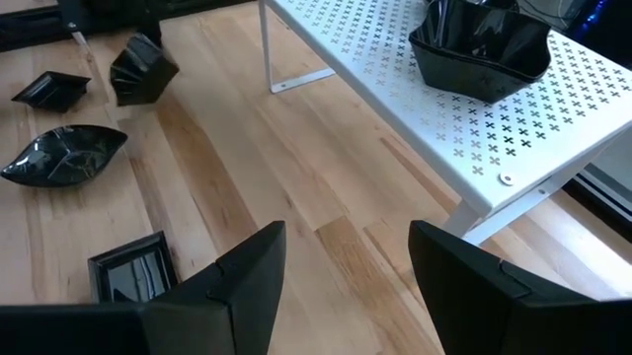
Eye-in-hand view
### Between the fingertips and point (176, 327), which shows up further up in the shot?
The fingertips

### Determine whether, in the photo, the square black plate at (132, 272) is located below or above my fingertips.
Below

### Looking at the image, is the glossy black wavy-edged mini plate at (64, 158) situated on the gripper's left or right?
Left

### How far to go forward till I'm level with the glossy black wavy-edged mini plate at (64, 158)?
22.4cm

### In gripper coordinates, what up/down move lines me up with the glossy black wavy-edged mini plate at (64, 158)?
Down by 4.3cm

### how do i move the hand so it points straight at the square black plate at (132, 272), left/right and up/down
Left by 17.4cm / down by 11.8cm

